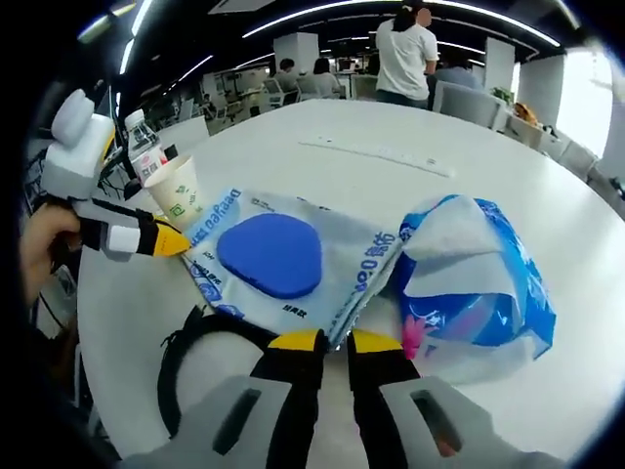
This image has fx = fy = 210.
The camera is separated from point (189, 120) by 1.335 m.
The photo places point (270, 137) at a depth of 0.460 m.
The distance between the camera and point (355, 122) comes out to 0.490 m.
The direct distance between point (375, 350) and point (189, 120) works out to 2.110 m.
